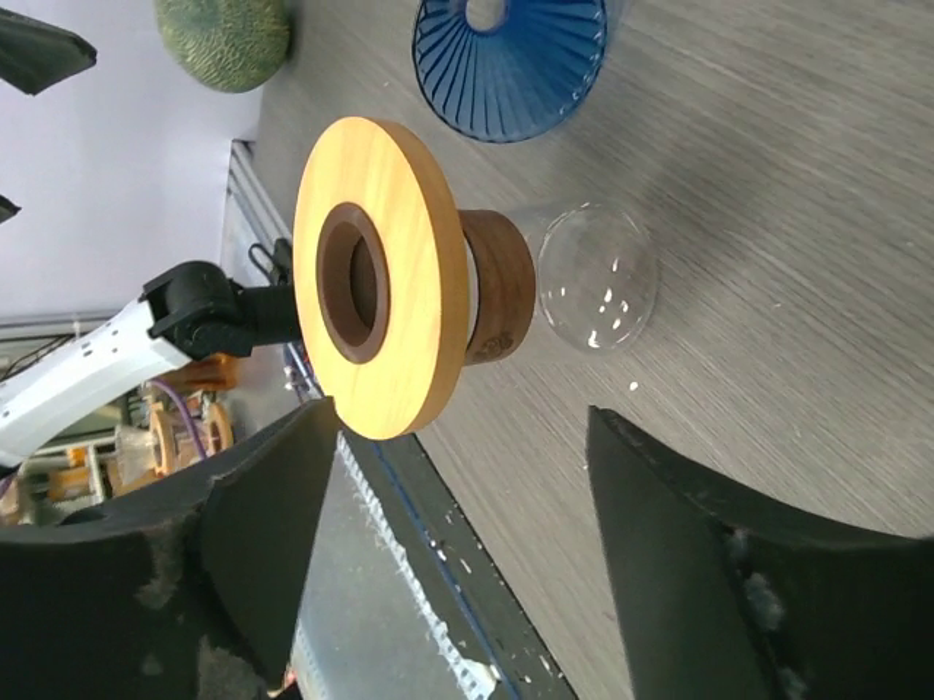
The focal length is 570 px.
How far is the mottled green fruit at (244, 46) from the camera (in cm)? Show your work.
Real size ≈ 10.9 cm
Opposite edges: (167, 46), (288, 46)
Size in pixels = 288 − 167 = 121 px
Distance from the camera = focal length × real size / size in pixels = 570 × 10.9 / 121 = 51.3 cm
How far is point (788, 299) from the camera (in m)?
0.23
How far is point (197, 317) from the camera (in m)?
0.51
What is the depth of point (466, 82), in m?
0.31
